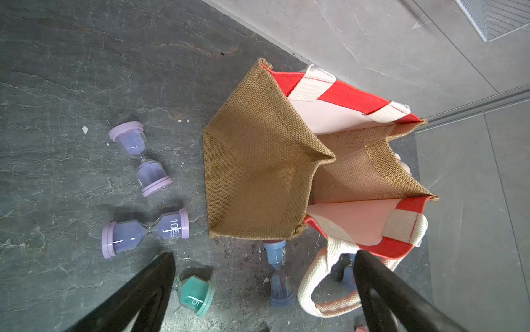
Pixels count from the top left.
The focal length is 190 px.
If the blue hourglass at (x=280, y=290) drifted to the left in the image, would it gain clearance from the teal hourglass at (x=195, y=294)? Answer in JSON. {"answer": "no"}
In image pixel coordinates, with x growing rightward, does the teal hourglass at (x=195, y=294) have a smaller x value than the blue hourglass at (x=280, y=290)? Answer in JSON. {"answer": "yes"}
